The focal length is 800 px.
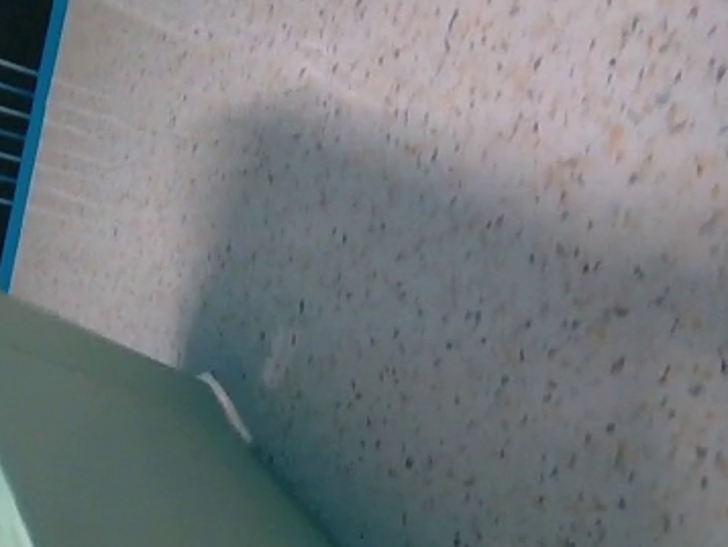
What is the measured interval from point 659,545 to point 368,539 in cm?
9.6

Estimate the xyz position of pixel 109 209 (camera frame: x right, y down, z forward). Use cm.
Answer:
(-13.8, -3.4, 46.8)

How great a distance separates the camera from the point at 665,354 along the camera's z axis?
152 millimetres

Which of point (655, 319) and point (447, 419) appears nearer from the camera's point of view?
point (655, 319)

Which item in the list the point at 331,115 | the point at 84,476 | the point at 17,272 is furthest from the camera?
the point at 17,272

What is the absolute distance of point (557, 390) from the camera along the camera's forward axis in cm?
17.4

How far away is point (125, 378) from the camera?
0.261 meters

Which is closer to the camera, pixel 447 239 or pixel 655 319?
pixel 655 319

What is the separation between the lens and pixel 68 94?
23.38 inches

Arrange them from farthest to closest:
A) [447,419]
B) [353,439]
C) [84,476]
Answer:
[353,439], [447,419], [84,476]

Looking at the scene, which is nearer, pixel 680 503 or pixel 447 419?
pixel 680 503

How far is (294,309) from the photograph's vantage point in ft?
0.911

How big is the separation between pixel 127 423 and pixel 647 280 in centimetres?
14.6

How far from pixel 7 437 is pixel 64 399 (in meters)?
0.039

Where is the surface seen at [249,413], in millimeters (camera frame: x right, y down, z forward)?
(-40, 50, 289)

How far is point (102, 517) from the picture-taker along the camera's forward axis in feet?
0.548

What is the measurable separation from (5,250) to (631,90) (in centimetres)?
64.5

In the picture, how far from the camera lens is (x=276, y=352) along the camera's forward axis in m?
0.283

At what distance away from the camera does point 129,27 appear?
0.502m

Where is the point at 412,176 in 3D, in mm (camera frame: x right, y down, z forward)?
(15, -28, 236)

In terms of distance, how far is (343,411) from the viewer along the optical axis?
24.1 cm

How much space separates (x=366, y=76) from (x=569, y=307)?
0.126 m

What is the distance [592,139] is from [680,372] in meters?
0.060
